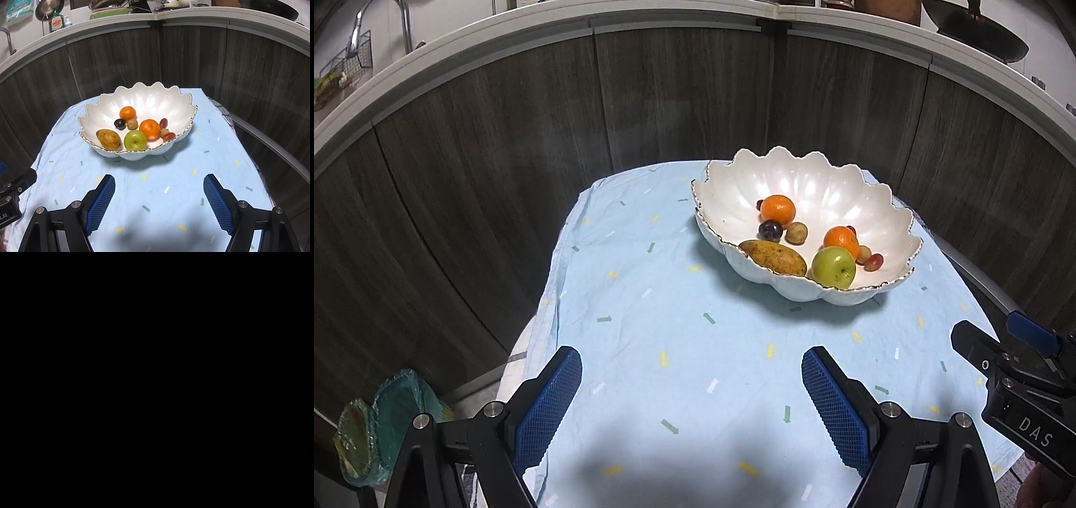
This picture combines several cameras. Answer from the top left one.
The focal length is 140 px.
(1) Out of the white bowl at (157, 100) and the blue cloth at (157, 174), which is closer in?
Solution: blue cloth
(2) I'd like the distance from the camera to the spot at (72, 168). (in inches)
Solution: 10.5
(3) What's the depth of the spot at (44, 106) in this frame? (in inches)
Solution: 18.1
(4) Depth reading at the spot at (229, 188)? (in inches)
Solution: 8.0
